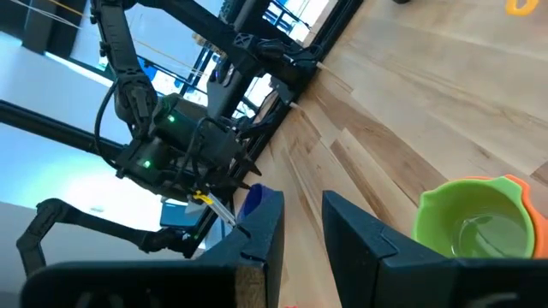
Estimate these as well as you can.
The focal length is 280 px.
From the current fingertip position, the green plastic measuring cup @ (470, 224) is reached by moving 160 millimeters to the right, 88 millimeters down and 112 millimeters forward.
